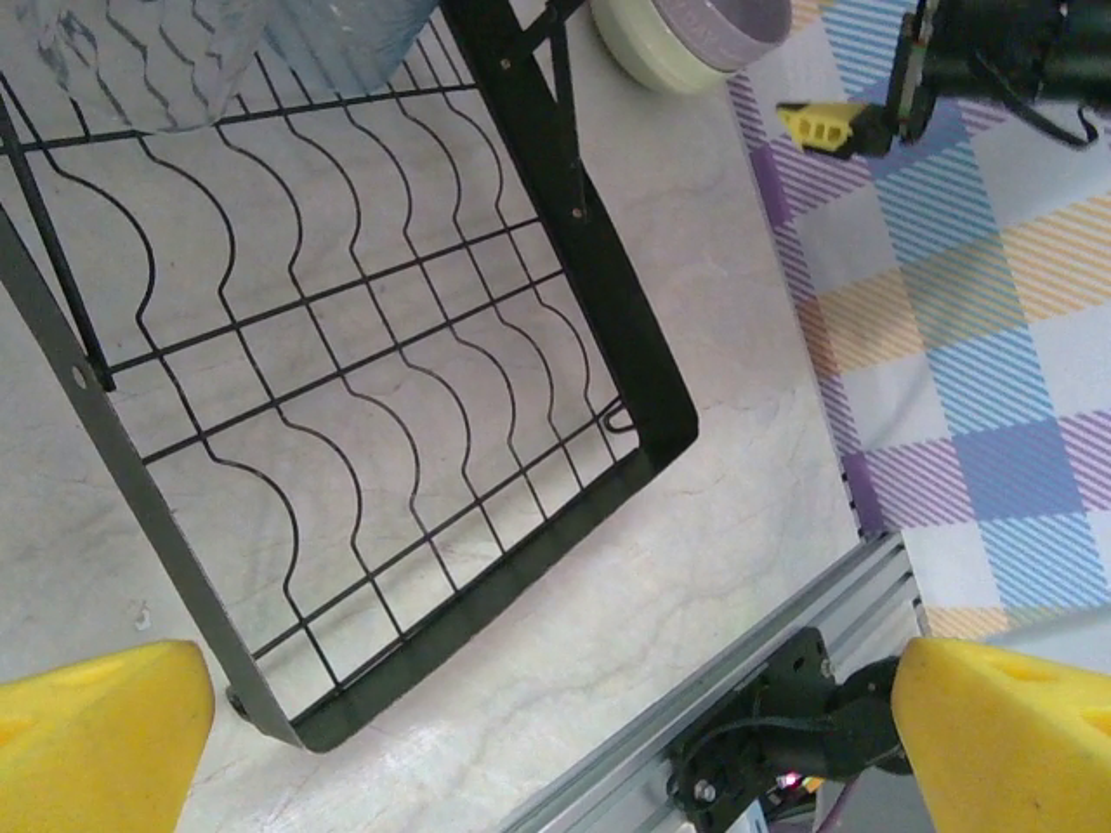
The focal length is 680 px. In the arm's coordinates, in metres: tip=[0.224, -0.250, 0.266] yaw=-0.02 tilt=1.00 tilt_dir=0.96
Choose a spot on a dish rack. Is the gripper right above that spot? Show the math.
Dish rack: at (648, 347)
Where the gripper would land: (143, 655)
Gap right in the image ≈ 0.235 m
Gap up in the image ≈ 0.176 m
Image right, in the arm's axes = (cos(yaw), sin(yaw)) = (cos(-0.02), sin(-0.02)) = (1.000, -0.020)
Image up, in the arm's axes = (-sin(yaw), cos(yaw)) = (0.020, 1.000)
Move = gap right · image right + gap up · image up = 0.235 · (1.000, -0.020) + 0.176 · (0.020, 1.000) = (0.239, 0.171) m
Target = tip + move = (0.224, -0.250) + (0.239, 0.171) = (0.463, -0.079) m
Length of the move = √(0.239² + 0.171²) = 0.294 m
Lined up (within 0.02 m)? 0.294 ≥ 0.02, so no
